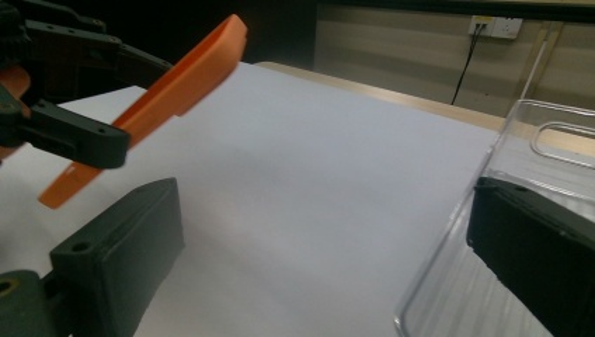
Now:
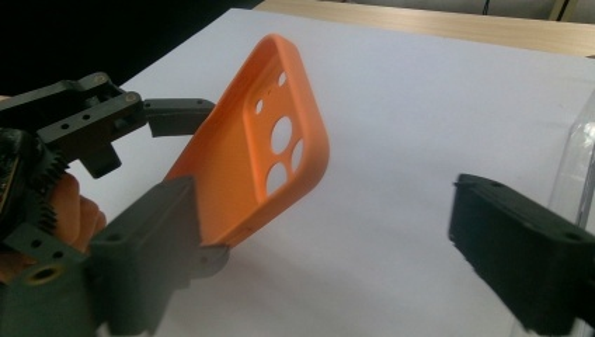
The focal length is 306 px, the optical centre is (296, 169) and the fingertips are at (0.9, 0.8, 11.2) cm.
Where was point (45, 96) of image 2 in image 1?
[49, 6]
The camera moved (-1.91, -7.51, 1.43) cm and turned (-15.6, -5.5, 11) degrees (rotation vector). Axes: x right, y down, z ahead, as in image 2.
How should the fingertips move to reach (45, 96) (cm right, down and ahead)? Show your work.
In image 1: (49, 6)
Lens distortion: small
Corrected for the turn = (49, 6) rotated by (15.6, 5.5, -11) degrees = (20, -44)
Disparity in y = -44 - 96 = -140 px
Pixels from centre = -44 - 169 = -213 px
Depth = (focal length * move down - pixels from centre * move ahead) / disparity = (306 * (-7.51) - (-213) * 1.43) / (-140) = (-2298.06 - (-304.59)) / (-140) = -1993.47 / (-140) = 14.2 cm
Right of the camera ≈ -11.8 cm
Down from the camera ≈ -3.5 cm
Offset = (right, down, depth) - fingertips = (-11.8, -3.5, 14.2) - (0.9, 0.8, 11.2) = (-12.7, -4.3, 3.0) cm
Would closing now pinch that exact spot? no
